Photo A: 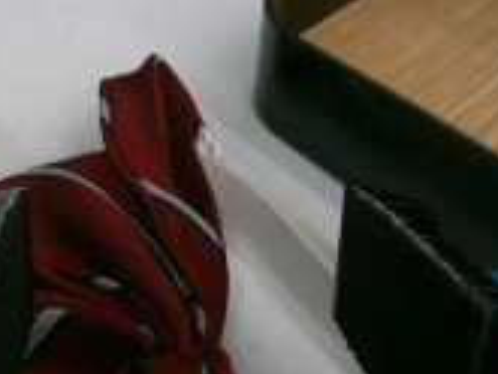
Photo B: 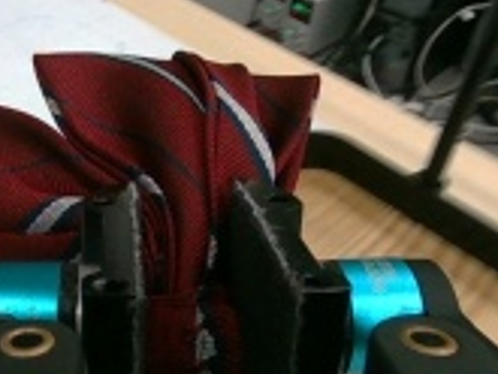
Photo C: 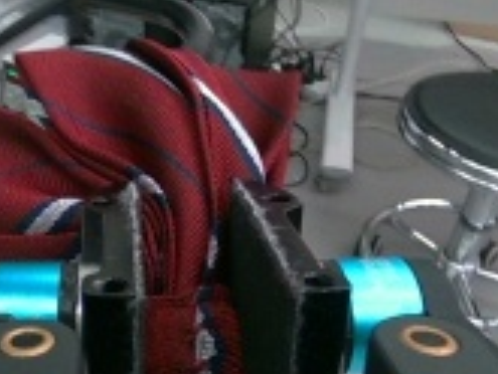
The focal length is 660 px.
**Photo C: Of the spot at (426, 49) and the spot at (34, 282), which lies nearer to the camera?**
The spot at (34, 282), it seems.

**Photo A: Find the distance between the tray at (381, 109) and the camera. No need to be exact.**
I'd say 142mm.

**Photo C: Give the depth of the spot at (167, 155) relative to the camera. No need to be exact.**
112mm.

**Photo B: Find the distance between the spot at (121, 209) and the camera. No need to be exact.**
About 91mm.

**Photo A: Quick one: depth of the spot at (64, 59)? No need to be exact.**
I'd say 183mm.

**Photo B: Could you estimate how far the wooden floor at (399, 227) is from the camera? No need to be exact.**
288mm from the camera.

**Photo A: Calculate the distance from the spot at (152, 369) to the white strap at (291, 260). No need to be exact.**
About 54mm, straight-line.

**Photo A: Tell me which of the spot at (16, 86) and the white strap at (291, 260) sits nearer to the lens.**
Going with the white strap at (291, 260).

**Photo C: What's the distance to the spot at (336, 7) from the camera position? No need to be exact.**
Depth: 2595mm.

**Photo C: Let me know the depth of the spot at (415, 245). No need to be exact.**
1367mm from the camera.

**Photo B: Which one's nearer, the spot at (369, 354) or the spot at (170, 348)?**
The spot at (369, 354).

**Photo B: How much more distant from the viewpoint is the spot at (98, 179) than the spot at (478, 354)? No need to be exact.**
The spot at (98, 179) sits 45mm further back.

